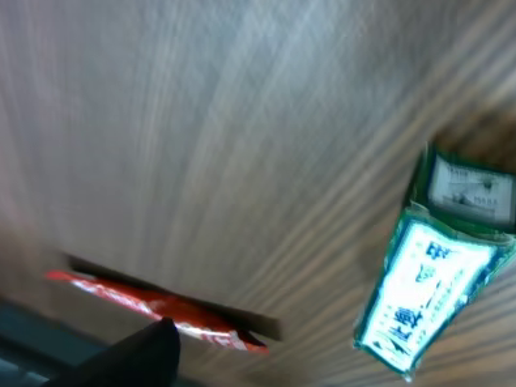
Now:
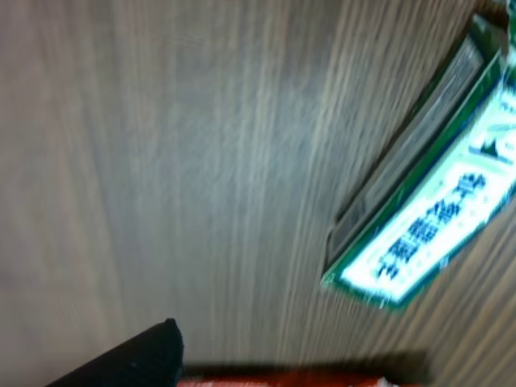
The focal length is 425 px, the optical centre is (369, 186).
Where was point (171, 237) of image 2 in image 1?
[74, 177]
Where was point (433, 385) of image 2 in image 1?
[281, 342]
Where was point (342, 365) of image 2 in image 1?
[212, 306]
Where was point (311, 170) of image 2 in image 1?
[192, 177]
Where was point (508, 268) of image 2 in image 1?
[345, 295]
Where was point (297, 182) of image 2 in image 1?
[180, 180]
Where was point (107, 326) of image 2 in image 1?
[18, 214]
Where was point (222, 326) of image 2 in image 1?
[115, 248]
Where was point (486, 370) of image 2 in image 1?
[323, 348]
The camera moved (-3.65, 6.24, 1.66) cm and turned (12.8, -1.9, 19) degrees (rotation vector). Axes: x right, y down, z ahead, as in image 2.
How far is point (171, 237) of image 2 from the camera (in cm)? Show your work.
In image 1: (74, 177)
Lens distortion: small
With the camera's turn undone = (74, 177) rotated by (-12.8, 1.9, -19) degrees = (110, 368)
Shift in y = 368 - 237 = 131 px
Pixels from centre = 368 - 186 = 182 px
Depth = (focal length * move down - pixels from centre * move ahead) / shift = (425 * 6.24 - 182 * 1.66) / 131 = (2652 - 302.12) / 131 = 2349.88 / 131 = 17.9 cm
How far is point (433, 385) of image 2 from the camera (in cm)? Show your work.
In image 1: (281, 342)
Lens distortion: small
With the camera's turn undone = (281, 342) rotated by (-12.8, 1.9, -19) degrees = (364, 480)
Shift in y = 480 - 385 = 95 px
Pixels from centre = 480 - 186 = 294 px
Depth = (focal length * move down - pixels from centre * move ahead) / shift = (425 * 6.24 - 294 * 1.66) / 95 = (2652 - 488.04) / 95 = 2163.96 / 95 = 22.8 cm
